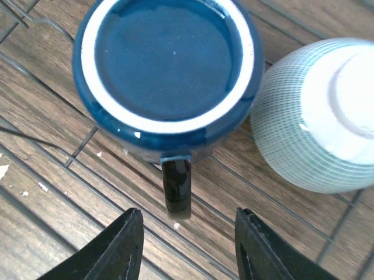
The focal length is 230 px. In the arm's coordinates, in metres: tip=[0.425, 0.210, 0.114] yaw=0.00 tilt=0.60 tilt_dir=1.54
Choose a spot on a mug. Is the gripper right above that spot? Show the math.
Mug: at (166, 76)
Going straight down, the gripper lands at: (188, 212)
Error right in the picture ≈ -0.010 m
Error up in the picture ≈ 0.058 m
Picture right, in the arm's axes = (cos(yaw), sin(yaw)) = (cos(0.00), sin(0.00)) = (1.000, 0.000)
Picture up, in the arm's axes = (-sin(yaw), cos(yaw)) = (0.000, 1.000)
Move = error right · picture right + error up · picture up = -0.010 · (1.000, 0.000) + 0.058 · (0.000, 1.000) = (-0.010, 0.058) m
New position = tip + move = (0.425, 0.210) + (-0.010, 0.058) = (0.415, 0.268) m
Length of the move = √((-0.010)² + 0.058²) = 0.059 m
Lined up (within 0.02 m)? 0.059 ≥ 0.02, so no
